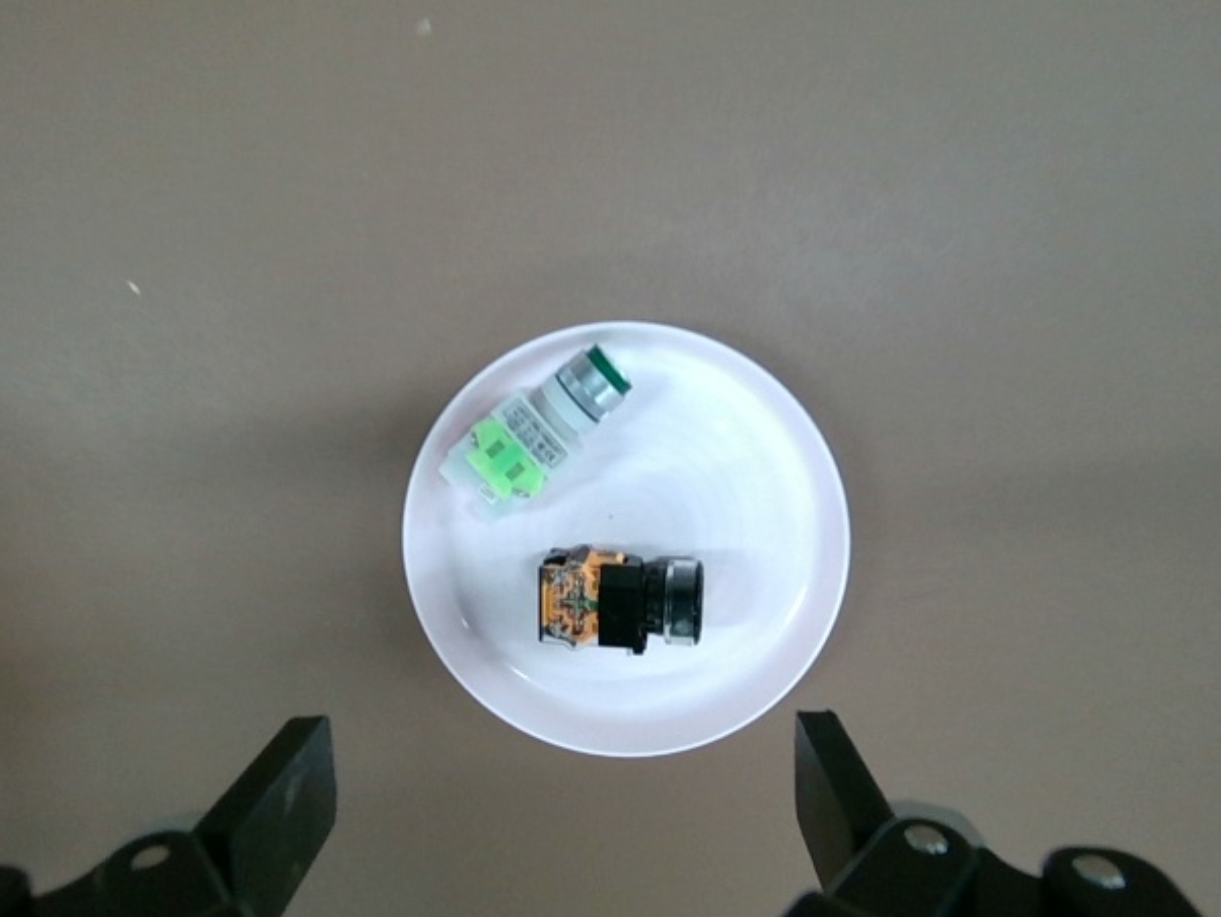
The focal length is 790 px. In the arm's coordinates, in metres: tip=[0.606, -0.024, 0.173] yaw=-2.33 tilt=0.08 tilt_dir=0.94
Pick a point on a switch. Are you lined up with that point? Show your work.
Switch: at (619, 601)
Going straight down, the gripper lands at: (617, 526)
Gap right in the image ≈ 0.003 m
Gap up in the image ≈ -0.023 m
Image right, in the arm's axes = (cos(yaw), sin(yaw)) = (cos(-2.33), sin(-2.33)) = (-0.688, -0.725)
Image up, in the arm's axes = (-sin(yaw), cos(yaw)) = (0.725, -0.688)
Move = gap right · image right + gap up · image up = 0.003 · (-0.688, -0.725) + (-0.023) · (0.725, -0.688) = (-0.019, 0.014) m
New position = tip + move = (0.606, -0.024) + (-0.019, 0.014) = (0.587, -0.010) m
Length of the move = √((-0.019)² + 0.014²) = 0.024 m
Lined up (within 0.02 m)? 0.024 ≥ 0.02, so no
